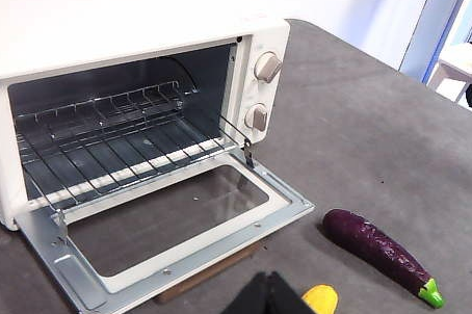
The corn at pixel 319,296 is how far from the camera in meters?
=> about 0.478 m
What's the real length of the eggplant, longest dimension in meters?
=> about 0.157 m
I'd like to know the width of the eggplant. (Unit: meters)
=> about 0.038 m
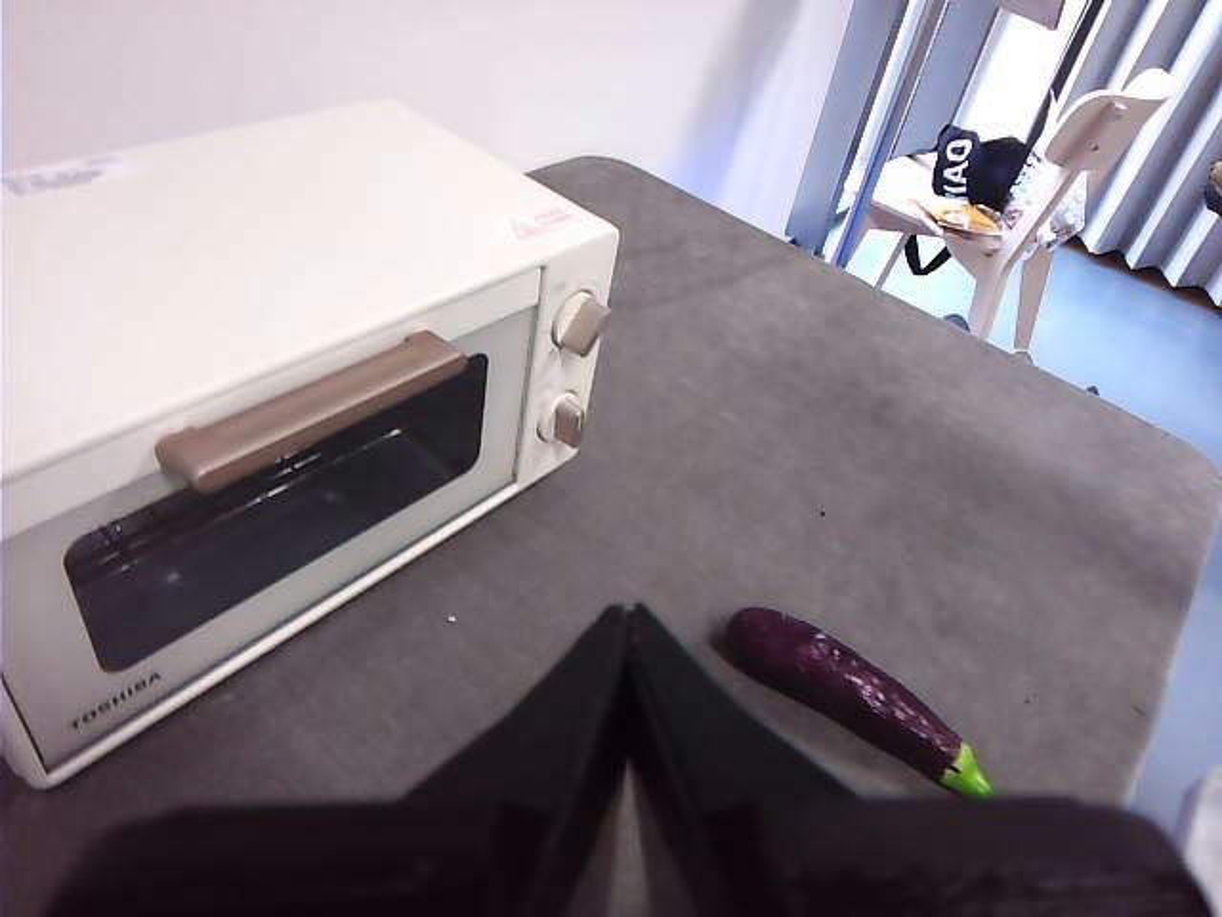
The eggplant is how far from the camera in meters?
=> about 0.510 m
